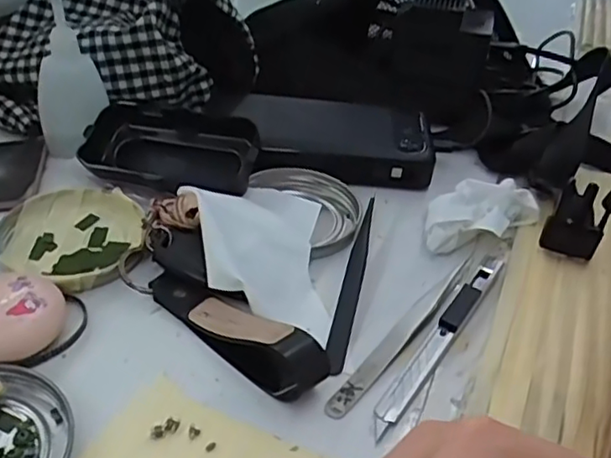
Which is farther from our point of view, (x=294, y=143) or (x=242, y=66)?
(x=242, y=66)

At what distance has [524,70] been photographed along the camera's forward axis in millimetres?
518

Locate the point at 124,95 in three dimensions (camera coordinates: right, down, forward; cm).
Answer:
(-12.1, -9.0, 41.6)

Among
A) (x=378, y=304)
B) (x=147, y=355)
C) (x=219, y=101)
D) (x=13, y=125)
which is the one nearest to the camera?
(x=147, y=355)

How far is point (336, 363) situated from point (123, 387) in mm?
96

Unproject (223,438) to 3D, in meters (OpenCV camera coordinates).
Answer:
(-0.034, 0.087, 0.258)

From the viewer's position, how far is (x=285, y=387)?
0.273 metres

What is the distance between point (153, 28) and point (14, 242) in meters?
0.160

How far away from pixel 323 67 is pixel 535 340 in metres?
0.305

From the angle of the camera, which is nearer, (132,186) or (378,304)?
(378,304)

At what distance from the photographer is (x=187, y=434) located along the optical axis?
258 mm

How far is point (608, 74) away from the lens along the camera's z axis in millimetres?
466

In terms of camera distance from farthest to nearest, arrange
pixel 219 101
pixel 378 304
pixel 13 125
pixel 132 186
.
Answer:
pixel 219 101
pixel 13 125
pixel 132 186
pixel 378 304

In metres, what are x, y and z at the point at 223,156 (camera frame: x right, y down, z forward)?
(-0.052, -0.046, 0.397)

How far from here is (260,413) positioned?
10.65 inches

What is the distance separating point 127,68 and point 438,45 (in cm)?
23.1

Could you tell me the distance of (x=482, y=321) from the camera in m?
0.318

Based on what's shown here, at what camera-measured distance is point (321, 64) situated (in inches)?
20.61

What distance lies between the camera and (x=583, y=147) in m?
0.442

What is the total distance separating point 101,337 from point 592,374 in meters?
0.232

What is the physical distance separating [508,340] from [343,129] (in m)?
0.175

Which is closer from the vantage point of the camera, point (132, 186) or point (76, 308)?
point (76, 308)

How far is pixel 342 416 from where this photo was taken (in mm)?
272
